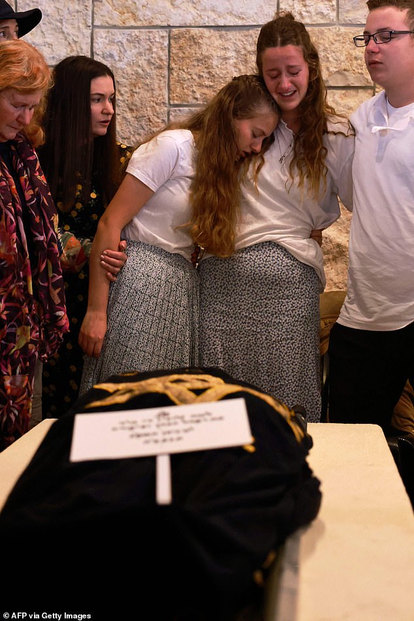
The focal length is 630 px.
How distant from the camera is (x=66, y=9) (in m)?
3.04

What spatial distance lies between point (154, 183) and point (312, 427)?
98 centimetres

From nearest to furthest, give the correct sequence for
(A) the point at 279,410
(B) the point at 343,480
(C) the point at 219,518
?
(C) the point at 219,518 < (A) the point at 279,410 < (B) the point at 343,480

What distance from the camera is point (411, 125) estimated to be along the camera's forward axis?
1.99m

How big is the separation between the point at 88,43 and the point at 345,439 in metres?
2.44

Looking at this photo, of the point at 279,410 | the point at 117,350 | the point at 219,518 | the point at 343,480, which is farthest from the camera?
the point at 117,350

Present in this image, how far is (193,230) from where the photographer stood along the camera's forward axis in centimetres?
207

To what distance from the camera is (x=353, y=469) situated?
124 centimetres

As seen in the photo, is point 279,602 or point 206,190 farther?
point 206,190

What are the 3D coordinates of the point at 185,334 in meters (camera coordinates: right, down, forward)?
(-0.07, 0.08, 2.07)

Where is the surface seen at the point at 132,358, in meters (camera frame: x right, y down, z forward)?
(-0.24, 0.15, 2.00)

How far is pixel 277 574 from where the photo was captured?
907 millimetres

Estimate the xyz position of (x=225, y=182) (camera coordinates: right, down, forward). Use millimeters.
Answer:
(61, -420, 2072)

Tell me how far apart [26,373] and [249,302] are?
0.75 m

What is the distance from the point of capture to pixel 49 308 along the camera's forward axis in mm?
1935

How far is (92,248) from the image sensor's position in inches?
82.3

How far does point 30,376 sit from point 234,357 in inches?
26.3

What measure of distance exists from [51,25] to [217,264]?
172 centimetres

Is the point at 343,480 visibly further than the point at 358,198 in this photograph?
No

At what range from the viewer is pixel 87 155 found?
221cm

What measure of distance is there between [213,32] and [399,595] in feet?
8.99

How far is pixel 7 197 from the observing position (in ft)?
5.85
